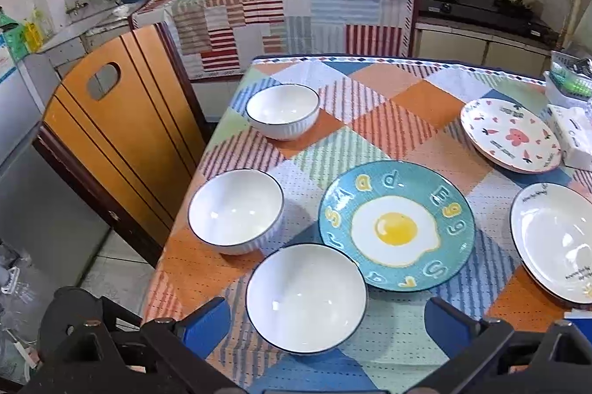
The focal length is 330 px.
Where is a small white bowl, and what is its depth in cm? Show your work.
Location: (235, 211)
Edge pixels: (203, 241), (274, 179)
Size in the image = sqrt((274 - 203)^2 + (241 - 179)^2) = 94 px
Real size: about 11.7 cm
Depth = focal length * real size / size in the image = 330 * 11.7 / 94 = 41.1 cm
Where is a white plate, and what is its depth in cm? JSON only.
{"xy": [566, 245], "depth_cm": 37.8}
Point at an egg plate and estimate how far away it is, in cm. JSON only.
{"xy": [397, 217], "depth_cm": 42.5}
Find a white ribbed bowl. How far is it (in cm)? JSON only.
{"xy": [281, 112], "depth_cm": 53.7}
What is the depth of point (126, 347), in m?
0.080
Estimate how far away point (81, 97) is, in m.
0.427
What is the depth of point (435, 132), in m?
0.534
